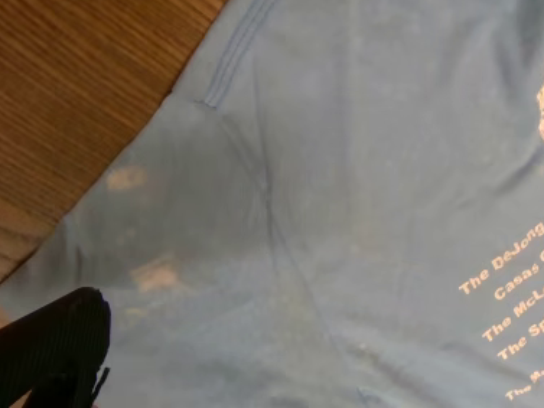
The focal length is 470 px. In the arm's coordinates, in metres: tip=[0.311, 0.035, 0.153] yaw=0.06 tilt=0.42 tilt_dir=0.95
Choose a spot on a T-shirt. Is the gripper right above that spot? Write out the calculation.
T-shirt: pixel (465, 139)
Where the gripper would land: (250, 173)
Gap right in the image ~ 0.123 m
Gap up in the image ~ 0.017 m
Image right, in the arm's axes = (cos(yaw), sin(yaw)) = (cos(0.06), sin(0.06)) = (0.998, 0.060)
Image up, in the arm's axes = (-sin(yaw), cos(yaw)) = (-0.060, 0.998)
Move = gap right * image right + gap up * image up = 0.123 * (0.998, 0.060) + 0.017 * (-0.060, 0.998) = (0.122, 0.024) m
Target = tip + move = (0.311, 0.035) + (0.122, 0.024) = (0.433, 0.059) m
Distance to move = sqrt(0.122**2 + 0.024**2) = 0.124 m
Lined up (within 0.02 m)? 0.124 >= 0.02, so no
